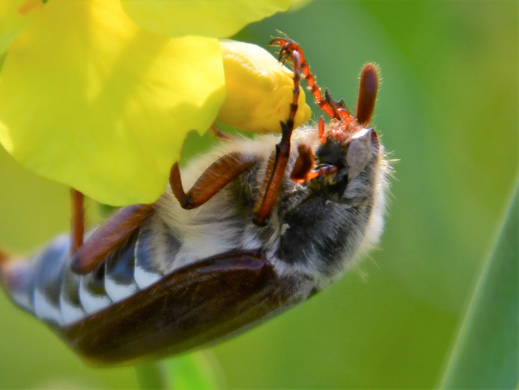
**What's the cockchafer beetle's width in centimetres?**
1.1 cm.

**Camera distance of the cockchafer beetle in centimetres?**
6.3 cm.

